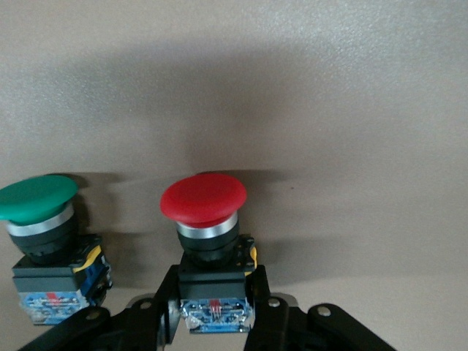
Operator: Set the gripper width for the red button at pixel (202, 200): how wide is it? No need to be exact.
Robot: 4 cm
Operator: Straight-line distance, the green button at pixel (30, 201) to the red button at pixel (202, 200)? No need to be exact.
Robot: 8 cm
